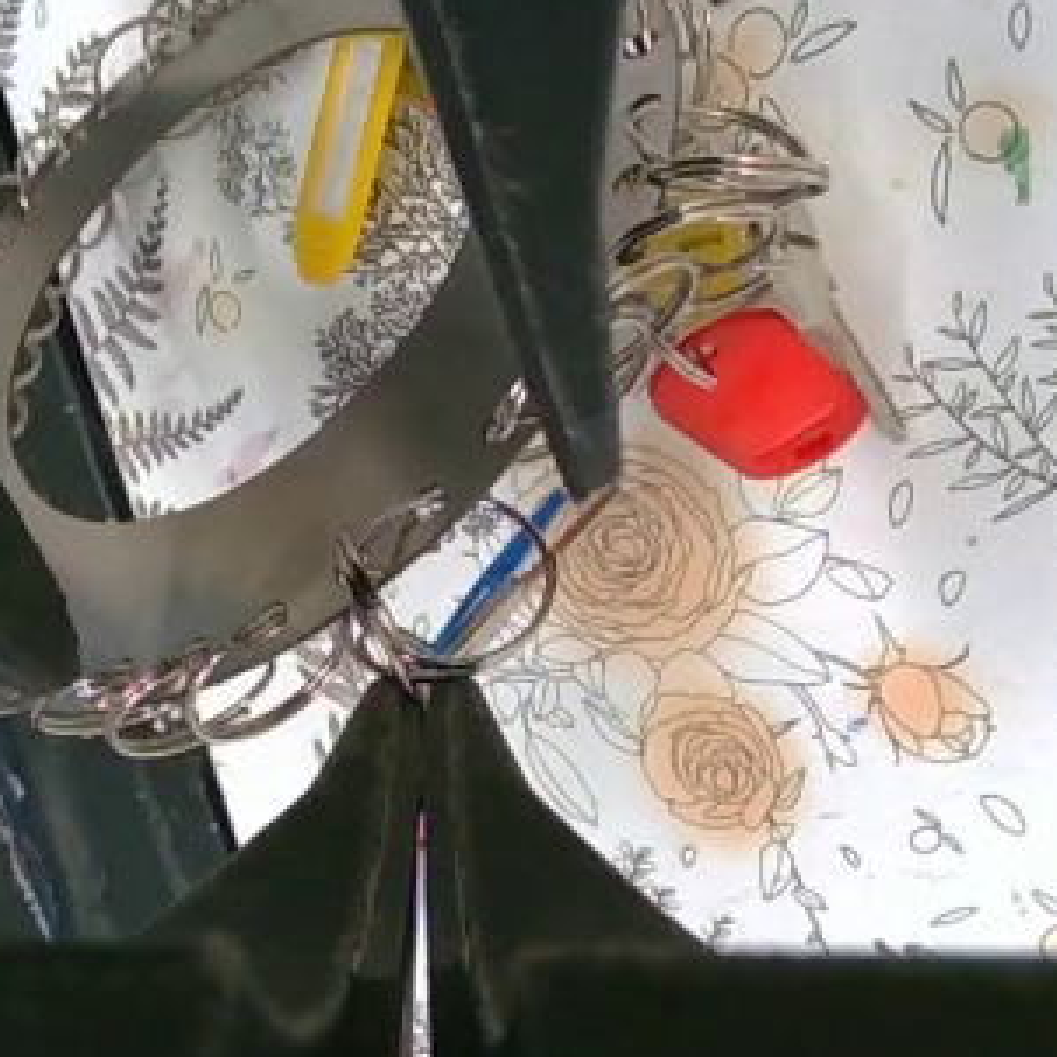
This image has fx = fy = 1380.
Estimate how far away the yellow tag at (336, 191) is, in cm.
23.2
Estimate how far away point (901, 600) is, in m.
0.222
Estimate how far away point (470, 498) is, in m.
0.149
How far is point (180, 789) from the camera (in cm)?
31.1
